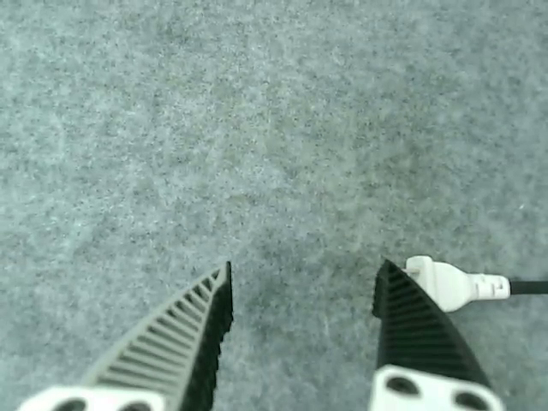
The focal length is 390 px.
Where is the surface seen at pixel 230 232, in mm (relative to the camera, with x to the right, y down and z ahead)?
(-18, 11, 163)

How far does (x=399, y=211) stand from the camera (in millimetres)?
170

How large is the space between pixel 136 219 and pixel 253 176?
0.053 m

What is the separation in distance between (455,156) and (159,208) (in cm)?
13.5

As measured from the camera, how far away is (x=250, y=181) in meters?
0.169

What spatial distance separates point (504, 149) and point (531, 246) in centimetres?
4.6

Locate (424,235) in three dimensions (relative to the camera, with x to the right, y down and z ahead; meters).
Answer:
(0.066, 0.013, 0.168)

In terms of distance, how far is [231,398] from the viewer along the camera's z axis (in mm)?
148

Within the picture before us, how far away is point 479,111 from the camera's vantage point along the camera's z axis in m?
0.185

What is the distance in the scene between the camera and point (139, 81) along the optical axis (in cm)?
17.9

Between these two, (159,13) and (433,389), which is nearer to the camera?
(433,389)

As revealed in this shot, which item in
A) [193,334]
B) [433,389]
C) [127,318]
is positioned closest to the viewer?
[433,389]

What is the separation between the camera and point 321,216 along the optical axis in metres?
0.167

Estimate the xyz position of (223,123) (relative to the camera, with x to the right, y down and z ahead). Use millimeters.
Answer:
(-22, -37, 176)

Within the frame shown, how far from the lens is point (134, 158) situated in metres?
0.170

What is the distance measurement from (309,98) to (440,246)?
0.291 ft

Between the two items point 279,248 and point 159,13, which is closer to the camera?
point 279,248

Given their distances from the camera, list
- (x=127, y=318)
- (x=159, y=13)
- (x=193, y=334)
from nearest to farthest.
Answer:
1. (x=193, y=334)
2. (x=127, y=318)
3. (x=159, y=13)

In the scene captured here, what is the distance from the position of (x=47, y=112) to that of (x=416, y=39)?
17.8 cm

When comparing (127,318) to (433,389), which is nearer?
(433,389)

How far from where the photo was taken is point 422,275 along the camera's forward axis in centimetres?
15.0

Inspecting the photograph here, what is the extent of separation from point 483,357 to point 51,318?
17.2cm

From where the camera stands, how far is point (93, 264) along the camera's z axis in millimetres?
157
